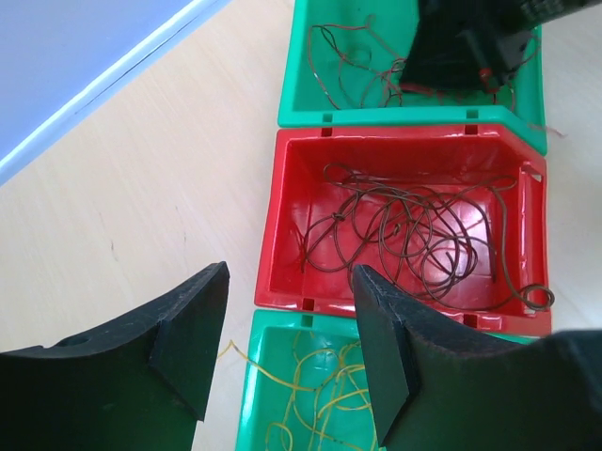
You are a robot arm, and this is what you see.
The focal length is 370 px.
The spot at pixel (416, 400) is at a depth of 7.0 centimetres.
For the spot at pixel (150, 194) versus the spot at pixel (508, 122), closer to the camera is the spot at pixel (508, 122).
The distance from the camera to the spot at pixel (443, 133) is 22.0 centimetres.
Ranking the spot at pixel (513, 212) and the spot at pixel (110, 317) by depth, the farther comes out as the spot at pixel (110, 317).
